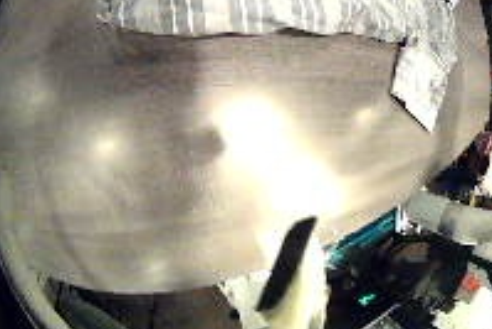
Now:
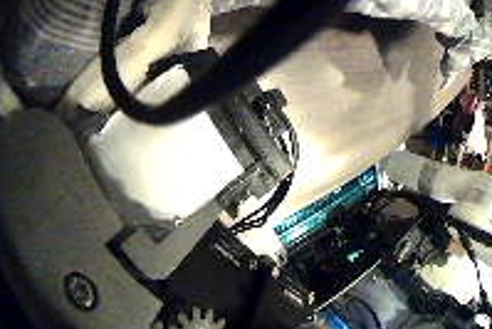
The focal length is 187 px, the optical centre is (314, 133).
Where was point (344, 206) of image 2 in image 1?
[361, 247]
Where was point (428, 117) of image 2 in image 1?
[448, 159]
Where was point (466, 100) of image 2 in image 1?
[481, 142]
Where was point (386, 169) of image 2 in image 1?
[408, 210]
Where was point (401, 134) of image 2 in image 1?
[423, 175]
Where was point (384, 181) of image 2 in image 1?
[403, 223]
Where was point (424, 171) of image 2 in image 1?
[446, 212]
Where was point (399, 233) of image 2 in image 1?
[415, 276]
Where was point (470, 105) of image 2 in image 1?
[486, 147]
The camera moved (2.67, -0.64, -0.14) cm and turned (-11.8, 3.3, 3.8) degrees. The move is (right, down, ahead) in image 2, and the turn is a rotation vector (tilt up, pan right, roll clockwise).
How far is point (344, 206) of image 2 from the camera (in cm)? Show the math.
Match in image 1: (361, 247)
Lens distortion: too large to triangulate
Depth ≈ 48.1 cm
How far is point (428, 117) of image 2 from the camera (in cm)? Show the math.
Match in image 1: (448, 159)
Lens distortion: too large to triangulate
Depth ≈ 46.2 cm
